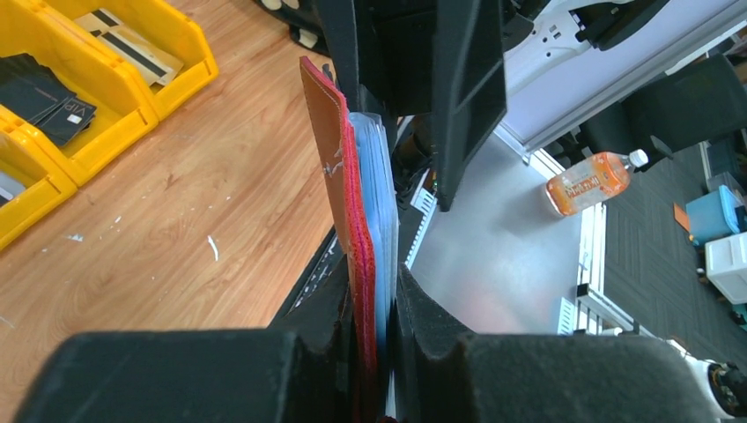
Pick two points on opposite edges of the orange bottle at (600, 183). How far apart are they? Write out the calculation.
Physical size: about 9.4 cm
Endpoints: (588, 158), (608, 198)
Size in pixels = sqrt((608 - 588)^2 + (198 - 158)^2) = 45 px
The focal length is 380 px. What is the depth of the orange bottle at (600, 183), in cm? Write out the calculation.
Depth = focal length * physical size / size in pixels = 380 * 9.4 / 45 = 79.4 cm
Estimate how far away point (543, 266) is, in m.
0.781
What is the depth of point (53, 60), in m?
0.435
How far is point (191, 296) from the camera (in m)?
0.435
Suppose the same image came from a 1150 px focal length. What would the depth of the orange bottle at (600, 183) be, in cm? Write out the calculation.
Depth = focal length * physical size / size in pixels = 1150 * 9.4 / 45 = 240.2 cm
